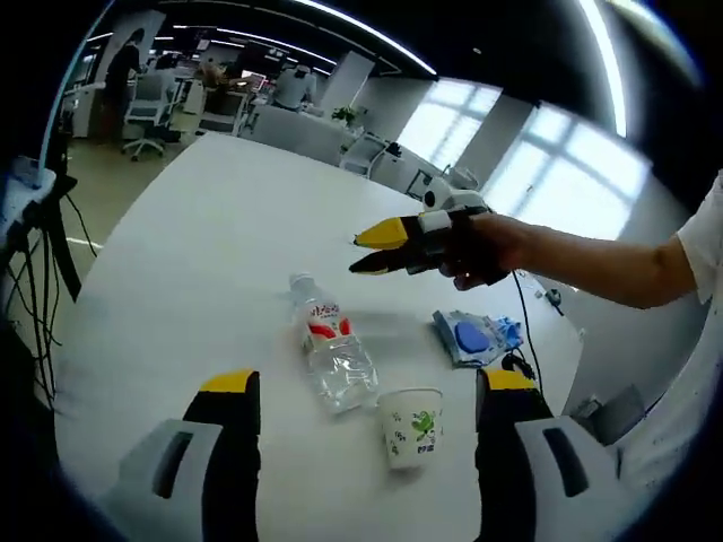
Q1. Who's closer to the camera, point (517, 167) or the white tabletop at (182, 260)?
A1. the white tabletop at (182, 260)

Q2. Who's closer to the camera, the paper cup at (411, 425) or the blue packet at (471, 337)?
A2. the paper cup

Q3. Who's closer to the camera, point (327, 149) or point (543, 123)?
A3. point (327, 149)

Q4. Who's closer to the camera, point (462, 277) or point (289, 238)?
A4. point (462, 277)

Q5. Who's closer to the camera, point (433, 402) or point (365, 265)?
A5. point (433, 402)

